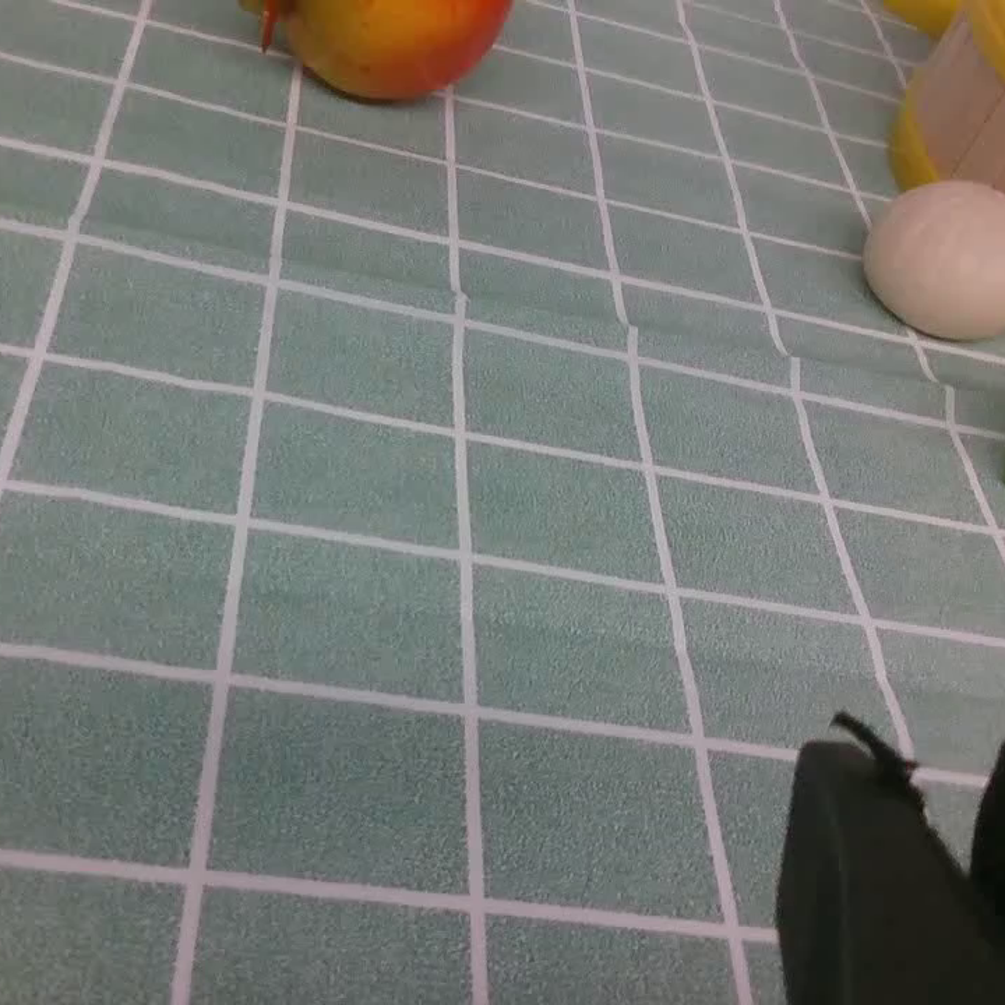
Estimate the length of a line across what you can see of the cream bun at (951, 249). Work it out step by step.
Real span ≈ 4.8 cm
Edge pixels: (951, 180), (951, 339)
Span in the image = 339 − 180 = 159 px
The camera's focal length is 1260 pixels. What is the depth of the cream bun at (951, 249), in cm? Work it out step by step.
Distance = focal length × real span / span in the image = 1260 × 4.8 / 159 = 38.0 cm
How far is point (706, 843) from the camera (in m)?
0.24
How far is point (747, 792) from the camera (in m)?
0.25
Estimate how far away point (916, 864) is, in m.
0.09
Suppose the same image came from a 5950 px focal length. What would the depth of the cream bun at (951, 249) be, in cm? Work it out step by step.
Distance = focal length × real span / span in the image = 5950 × 4.8 / 159 = 179.6 cm
